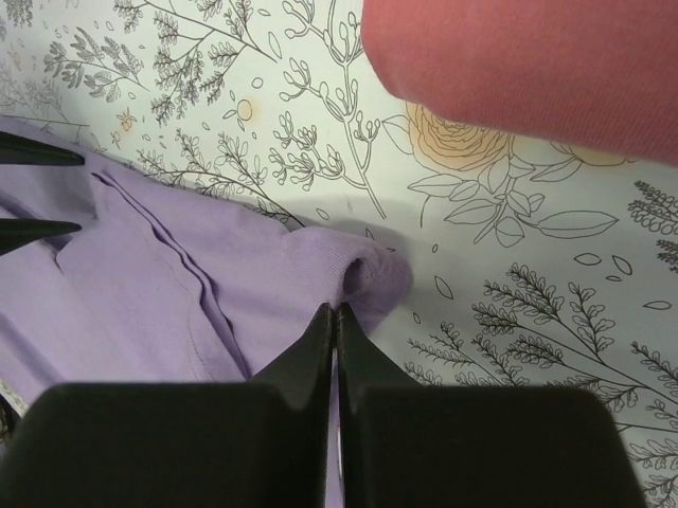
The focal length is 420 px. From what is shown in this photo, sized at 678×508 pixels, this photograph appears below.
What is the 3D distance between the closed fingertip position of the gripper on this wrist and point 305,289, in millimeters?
21

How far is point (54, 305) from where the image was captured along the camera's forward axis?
36.2cm

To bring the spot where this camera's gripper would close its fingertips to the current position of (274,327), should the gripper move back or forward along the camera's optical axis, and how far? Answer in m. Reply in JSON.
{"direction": "forward", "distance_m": 0.047}

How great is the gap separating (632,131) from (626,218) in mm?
52

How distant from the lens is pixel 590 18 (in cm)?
6.9

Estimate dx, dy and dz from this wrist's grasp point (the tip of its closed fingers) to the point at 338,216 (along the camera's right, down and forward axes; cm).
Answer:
(0.1, -3.6, 2.0)

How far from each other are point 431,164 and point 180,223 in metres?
0.137

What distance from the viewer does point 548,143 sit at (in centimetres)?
12.0

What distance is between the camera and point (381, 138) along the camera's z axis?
0.490 feet

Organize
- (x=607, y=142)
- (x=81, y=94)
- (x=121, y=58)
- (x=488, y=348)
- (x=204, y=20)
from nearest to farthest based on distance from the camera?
(x=607, y=142), (x=488, y=348), (x=204, y=20), (x=121, y=58), (x=81, y=94)

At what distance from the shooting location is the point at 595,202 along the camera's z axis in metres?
0.117

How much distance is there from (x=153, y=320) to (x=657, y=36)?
0.841ft

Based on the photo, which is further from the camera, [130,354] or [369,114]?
[130,354]

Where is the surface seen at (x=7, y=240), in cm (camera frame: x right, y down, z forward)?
(-19.6, -1.1, 24.4)

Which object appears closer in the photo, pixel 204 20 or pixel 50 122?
pixel 204 20

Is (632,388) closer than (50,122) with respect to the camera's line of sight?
Yes

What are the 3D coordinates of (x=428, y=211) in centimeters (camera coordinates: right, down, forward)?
(3.1, -1.7, 14.7)

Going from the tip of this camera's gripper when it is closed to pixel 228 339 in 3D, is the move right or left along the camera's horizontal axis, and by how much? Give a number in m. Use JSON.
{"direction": "left", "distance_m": 0.056}

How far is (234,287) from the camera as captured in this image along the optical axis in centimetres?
20.5

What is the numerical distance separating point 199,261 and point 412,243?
11.9 cm

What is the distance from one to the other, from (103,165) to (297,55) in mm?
156

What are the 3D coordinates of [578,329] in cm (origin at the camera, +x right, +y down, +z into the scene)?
(7.5, 2.2, 12.9)

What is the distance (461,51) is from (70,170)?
10.97 inches

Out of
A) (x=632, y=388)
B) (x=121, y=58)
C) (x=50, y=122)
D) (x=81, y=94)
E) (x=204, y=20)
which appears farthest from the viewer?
(x=50, y=122)

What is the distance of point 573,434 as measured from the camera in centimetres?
3.1

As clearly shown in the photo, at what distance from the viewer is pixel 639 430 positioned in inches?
4.98

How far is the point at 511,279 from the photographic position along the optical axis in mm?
137
